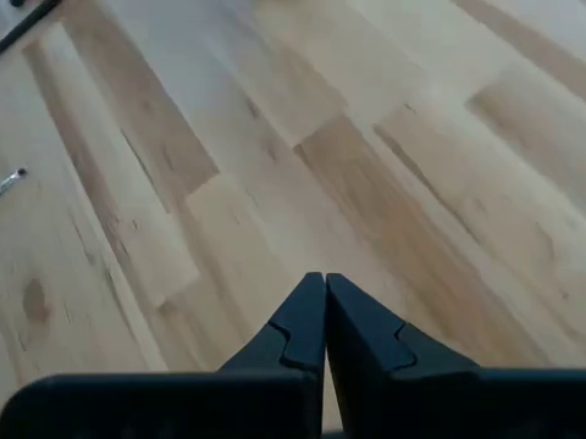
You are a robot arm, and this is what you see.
which of the spot at (261,31) and the spot at (579,273) does the camera see from farther away
The spot at (261,31) sits farther back.
Let me know how far beyond the spot at (548,210) the spot at (325,61) sits along the viewing direction. Roughly is fine.
Around 6 cm deeper.
Which is closer: the spot at (385,189), the spot at (543,278)?
The spot at (543,278) is nearer.
Judging from the image, how far is the spot at (385,189) from the spot at (548,210)? Roughly is fine.
Roughly 8 cm.
How far does the camera sit from the spot at (517,157)? Roughly is fine.
Roughly 21 cm from the viewpoint.
